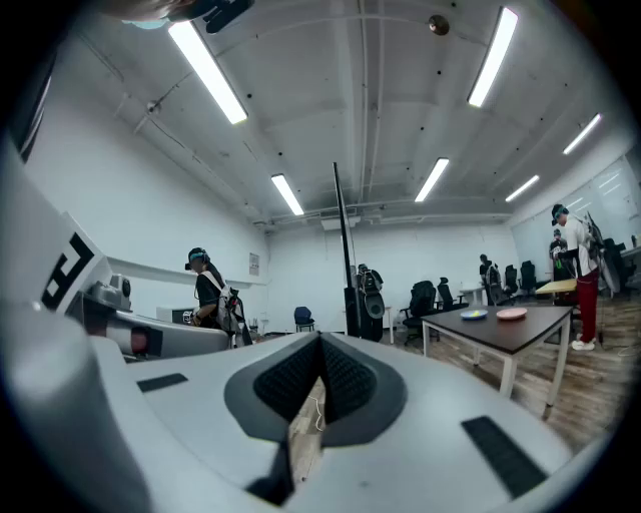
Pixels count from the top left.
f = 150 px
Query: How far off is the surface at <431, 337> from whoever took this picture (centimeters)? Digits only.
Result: 253.9
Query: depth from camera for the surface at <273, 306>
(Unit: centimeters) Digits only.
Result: 427.6
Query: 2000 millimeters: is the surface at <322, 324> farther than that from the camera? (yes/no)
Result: Yes
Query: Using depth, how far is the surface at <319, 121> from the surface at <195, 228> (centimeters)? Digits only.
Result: 279.8
